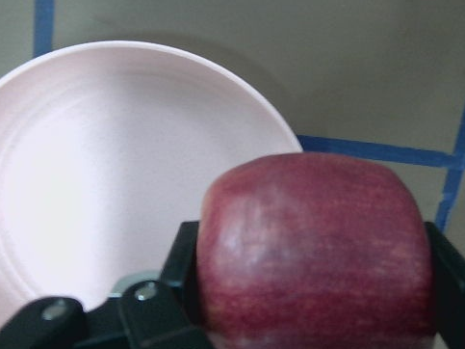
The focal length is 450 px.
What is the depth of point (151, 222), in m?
0.261
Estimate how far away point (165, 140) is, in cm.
25.0
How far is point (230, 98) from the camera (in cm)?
23.3
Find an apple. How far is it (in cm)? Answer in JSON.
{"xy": [315, 254], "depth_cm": 12.3}
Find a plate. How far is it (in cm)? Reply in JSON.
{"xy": [94, 149], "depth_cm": 24.9}
